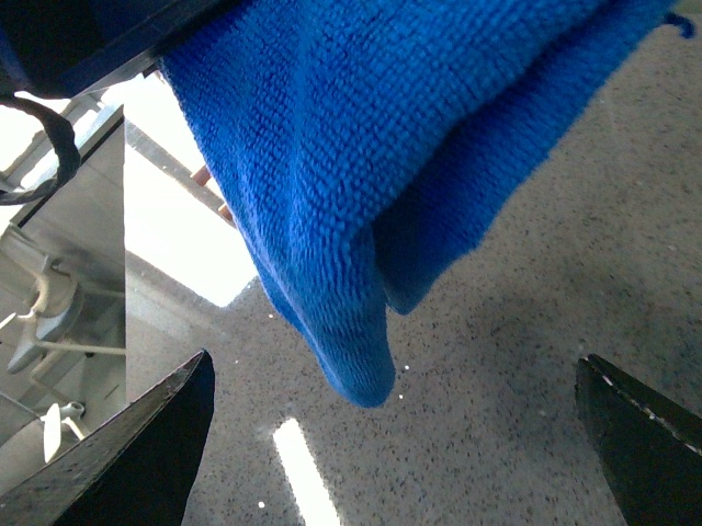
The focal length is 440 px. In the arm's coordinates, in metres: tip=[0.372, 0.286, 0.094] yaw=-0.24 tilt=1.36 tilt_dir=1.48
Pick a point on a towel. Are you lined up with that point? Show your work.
Towel: at (369, 130)
Where the gripper would land, going straight down: below the picture
Gap right in the picture ≈ 0.024 m
Gap up in the picture ≈ 0.015 m
Picture right, in the arm's axes = (cos(yaw), sin(yaw)) = (cos(-0.24), sin(-0.24)) = (0.971, -0.238)
Picture up, in the arm's axes = (-sin(yaw), cos(yaw)) = (0.238, 0.971)
Move = gap right * picture right + gap up * picture up = 0.024 * (0.971, -0.238) + 0.015 * (0.238, 0.971) = (0.027, 0.009) m
Goal = tip + move = (0.372, 0.286) + (0.027, 0.009) = (0.399, 0.295) m
Length of the move = sqrt(0.027^2 + 0.009^2) = 0.028 m
Lined up (within 0.02 m)? 0.028 >= 0.02, so no
